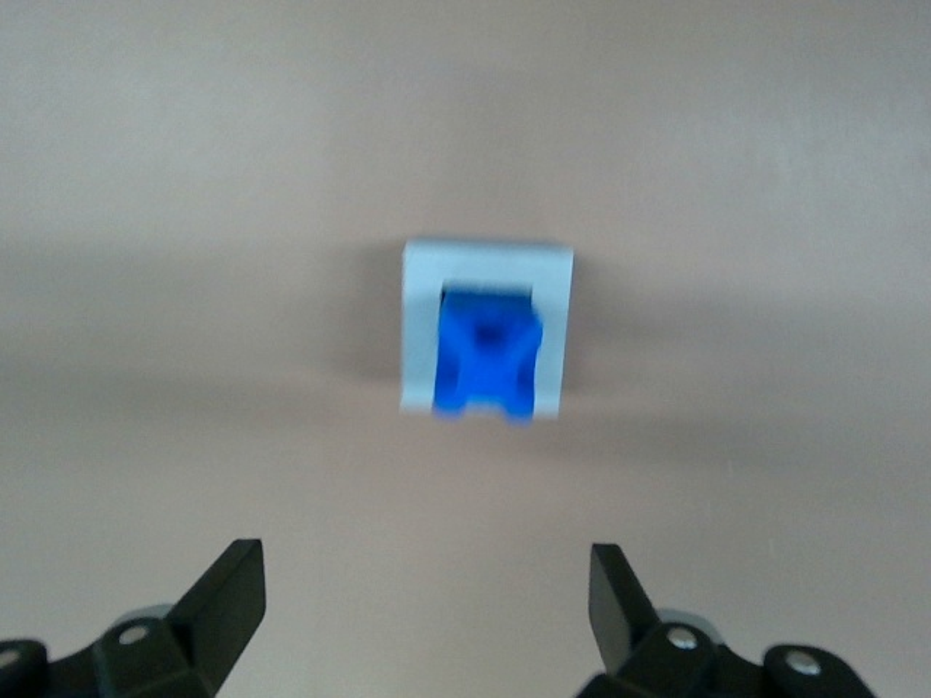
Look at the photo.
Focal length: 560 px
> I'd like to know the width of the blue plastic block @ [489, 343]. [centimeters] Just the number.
5.1
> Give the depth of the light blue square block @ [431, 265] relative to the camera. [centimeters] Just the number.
30.5
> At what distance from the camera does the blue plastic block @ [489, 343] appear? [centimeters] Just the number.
29.4
